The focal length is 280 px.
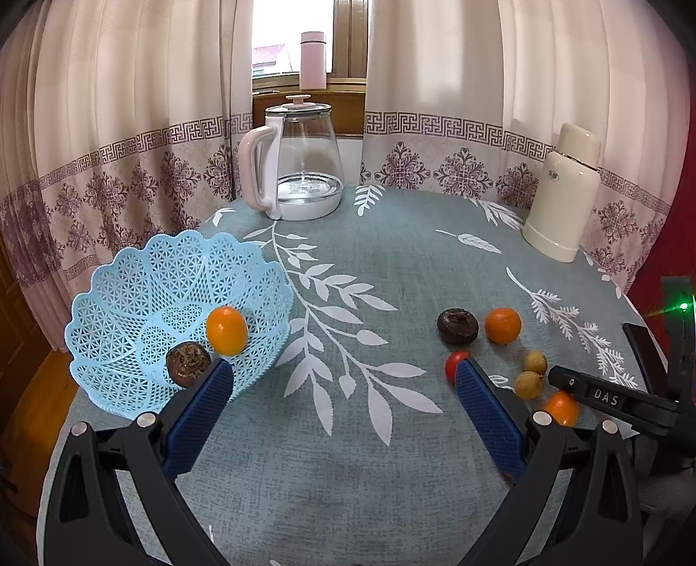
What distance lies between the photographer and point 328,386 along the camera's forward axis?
0.707 feet

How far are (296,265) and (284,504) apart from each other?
0.267 m

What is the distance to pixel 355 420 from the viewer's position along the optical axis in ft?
0.629

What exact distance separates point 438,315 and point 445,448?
0.147 m

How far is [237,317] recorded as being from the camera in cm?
21.8

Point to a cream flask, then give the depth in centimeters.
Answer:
(562,195), 35.2 centimeters

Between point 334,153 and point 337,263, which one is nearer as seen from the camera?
point 337,263

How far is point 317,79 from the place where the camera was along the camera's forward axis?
0.526 meters

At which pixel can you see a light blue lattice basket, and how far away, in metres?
(133,303), 0.228 metres

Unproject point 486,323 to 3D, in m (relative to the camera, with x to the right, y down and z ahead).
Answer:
(0.141, 0.041, 0.256)

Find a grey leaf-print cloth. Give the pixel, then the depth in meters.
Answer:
(389, 276), 0.333 meters

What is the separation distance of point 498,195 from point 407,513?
2.241ft

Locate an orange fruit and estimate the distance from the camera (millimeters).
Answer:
[226, 330], 209 millimeters

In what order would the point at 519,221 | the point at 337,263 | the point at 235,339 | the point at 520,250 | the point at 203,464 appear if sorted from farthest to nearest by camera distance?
the point at 519,221, the point at 520,250, the point at 337,263, the point at 235,339, the point at 203,464

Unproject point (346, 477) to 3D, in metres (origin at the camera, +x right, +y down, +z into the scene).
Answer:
(0.000, 0.131, 0.154)

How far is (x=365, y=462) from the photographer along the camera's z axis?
0.163 m

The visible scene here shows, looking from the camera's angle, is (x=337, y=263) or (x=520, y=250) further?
(x=520, y=250)

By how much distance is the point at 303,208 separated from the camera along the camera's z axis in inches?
17.55

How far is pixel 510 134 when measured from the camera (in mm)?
521

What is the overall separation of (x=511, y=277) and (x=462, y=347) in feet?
0.529

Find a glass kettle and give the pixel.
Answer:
[299,168]

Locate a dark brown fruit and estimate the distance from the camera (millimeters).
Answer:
(187, 363), 189 millimeters

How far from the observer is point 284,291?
0.241 m
